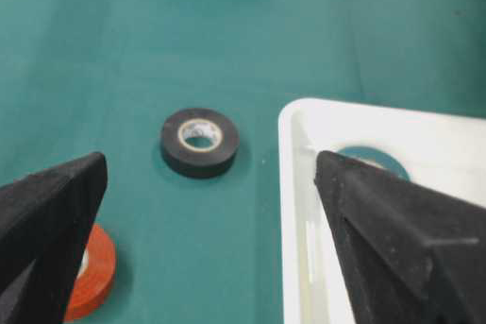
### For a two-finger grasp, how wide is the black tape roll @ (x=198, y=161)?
About 6.3 cm.

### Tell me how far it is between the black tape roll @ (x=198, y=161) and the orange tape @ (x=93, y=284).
About 13.2 cm.

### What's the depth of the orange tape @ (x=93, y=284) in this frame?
About 40.3 cm.

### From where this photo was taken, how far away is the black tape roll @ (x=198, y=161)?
About 48.6 cm.

